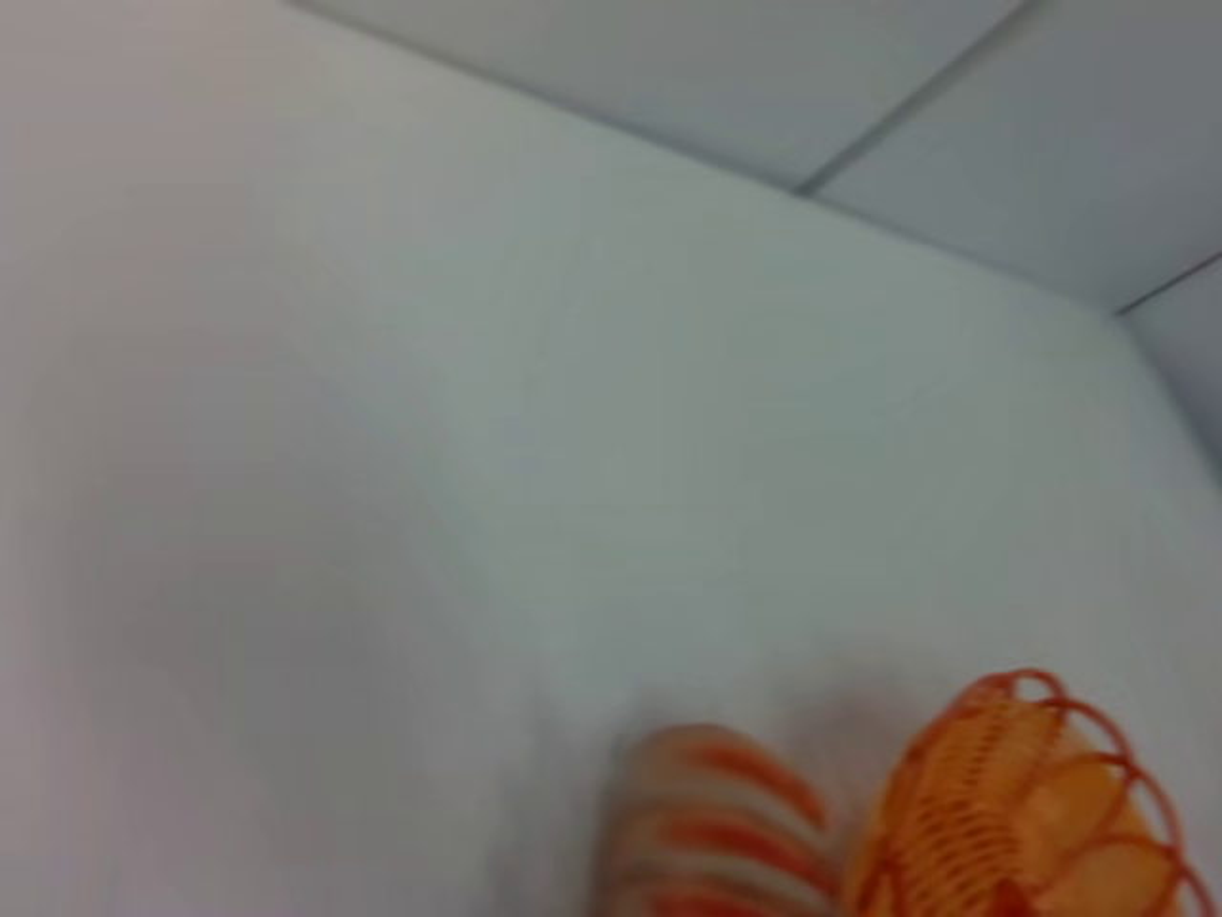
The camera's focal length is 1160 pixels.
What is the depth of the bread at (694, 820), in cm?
27.3
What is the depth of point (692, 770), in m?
0.267
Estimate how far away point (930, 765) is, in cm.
33.1
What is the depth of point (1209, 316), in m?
0.776
